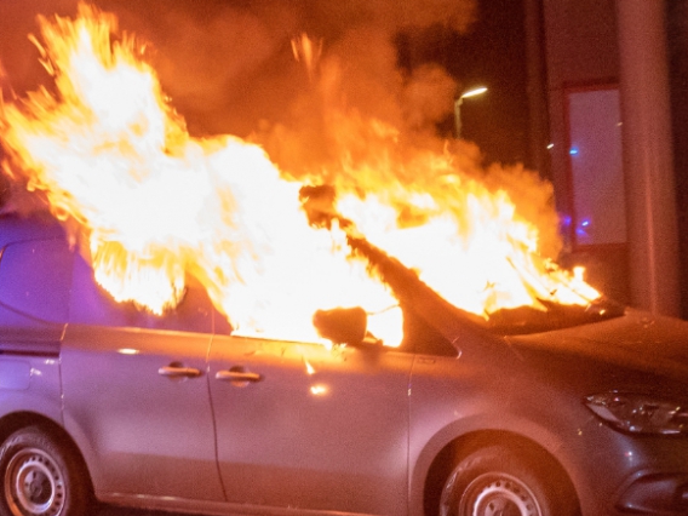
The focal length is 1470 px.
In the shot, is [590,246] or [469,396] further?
[590,246]

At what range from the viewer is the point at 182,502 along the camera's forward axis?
8170 mm

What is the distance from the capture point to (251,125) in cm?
1245

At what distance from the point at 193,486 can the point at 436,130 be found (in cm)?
527

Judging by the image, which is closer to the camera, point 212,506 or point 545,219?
point 212,506

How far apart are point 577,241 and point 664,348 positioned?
485 inches

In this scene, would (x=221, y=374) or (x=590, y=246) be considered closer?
(x=221, y=374)

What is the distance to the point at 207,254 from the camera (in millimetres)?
8208

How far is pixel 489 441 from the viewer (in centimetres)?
728

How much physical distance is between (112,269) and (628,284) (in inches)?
479

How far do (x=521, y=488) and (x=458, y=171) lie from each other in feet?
8.68

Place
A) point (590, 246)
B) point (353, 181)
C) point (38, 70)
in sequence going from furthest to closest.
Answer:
point (590, 246) > point (38, 70) > point (353, 181)

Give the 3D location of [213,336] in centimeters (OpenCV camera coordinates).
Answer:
(-71, 43, 806)

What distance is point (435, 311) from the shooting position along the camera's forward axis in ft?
24.7

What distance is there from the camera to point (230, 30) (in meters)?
14.4

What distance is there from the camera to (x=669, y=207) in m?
15.1

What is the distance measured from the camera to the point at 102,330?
331 inches

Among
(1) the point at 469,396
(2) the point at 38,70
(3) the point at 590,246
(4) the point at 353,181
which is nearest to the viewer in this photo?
(1) the point at 469,396

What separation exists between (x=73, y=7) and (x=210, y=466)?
4.20 metres

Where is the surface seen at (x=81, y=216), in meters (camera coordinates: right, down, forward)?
(-1.55, -0.25, 8.72)

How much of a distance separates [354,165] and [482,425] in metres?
2.32

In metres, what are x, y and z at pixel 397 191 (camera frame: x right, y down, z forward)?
(0.31, -0.38, 8.52)

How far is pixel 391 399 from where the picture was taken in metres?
7.46
